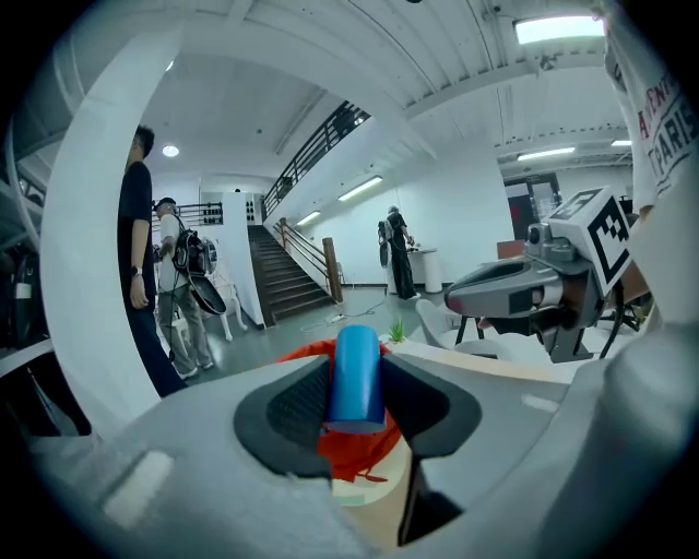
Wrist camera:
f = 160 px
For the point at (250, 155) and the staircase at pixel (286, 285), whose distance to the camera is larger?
the point at (250, 155)
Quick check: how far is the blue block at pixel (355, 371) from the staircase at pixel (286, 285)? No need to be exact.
11 feet
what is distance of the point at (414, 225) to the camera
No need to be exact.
10 feet
